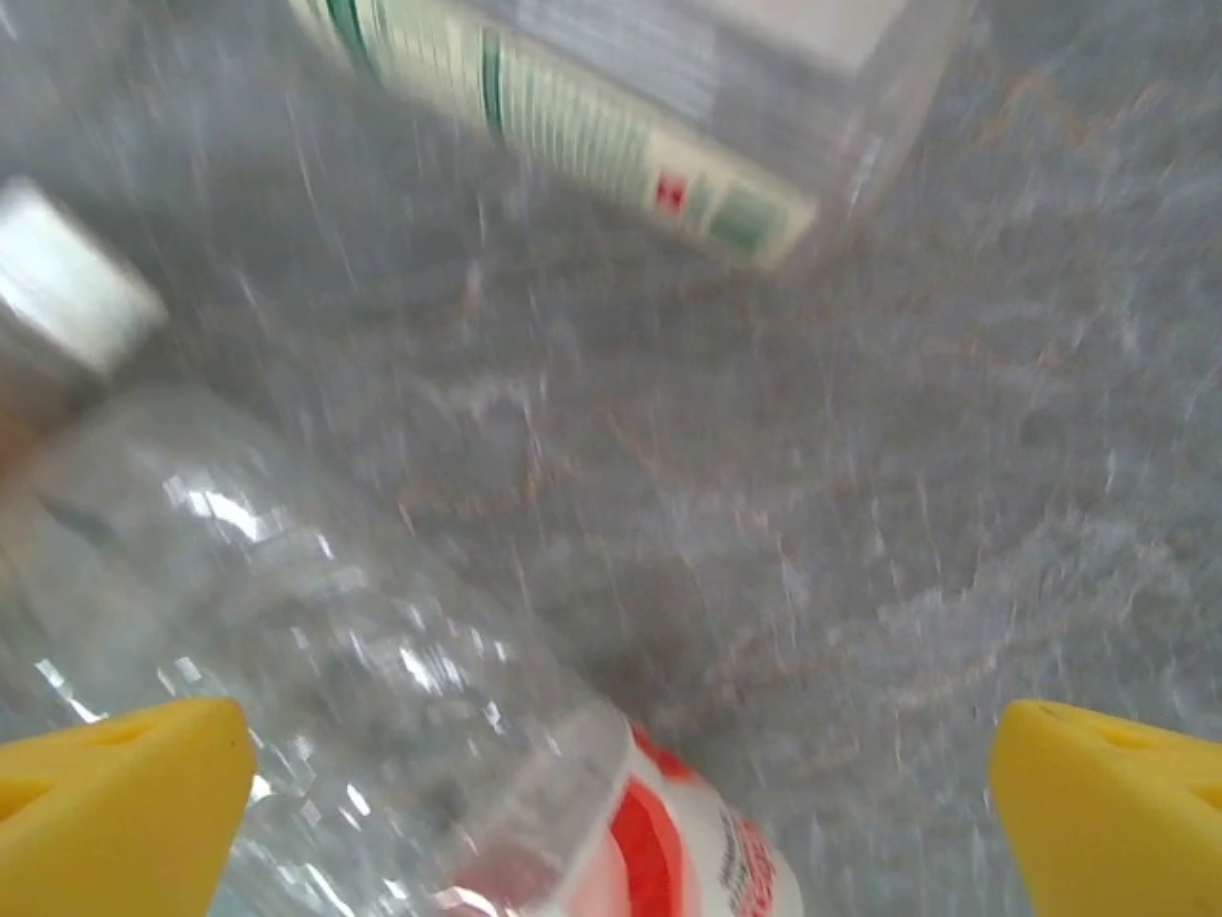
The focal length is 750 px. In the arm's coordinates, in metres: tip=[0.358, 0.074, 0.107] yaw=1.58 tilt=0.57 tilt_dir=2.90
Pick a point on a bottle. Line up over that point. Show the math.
Bottle: at (447, 772)
Going straight down, the gripper lands at: (561, 630)
Gap right in the picture ≈ -0.027 m
Gap up in the picture ≈ -0.033 m
Picture right, in the arm's axes = (cos(yaw), sin(yaw)) = (cos(1.58), sin(1.58)) = (-0.009, 1.000)
Picture up, in the arm's axes = (-sin(yaw), cos(yaw)) = (-1.000, -0.009)
Move = gap right × picture right + gap up × picture up = -0.027 × (-0.009, 1.000) + (-0.033) × (-1.000, -0.009) = (0.033, -0.027) m
Target = tip + move = (0.358, 0.074) + (0.033, -0.027) = (0.391, 0.047) m
Distance to move = √(0.033² + (-0.027)²) = 0.043 m
Already lined up (within 0.02 m)? 0.043 ≥ 0.02, so no
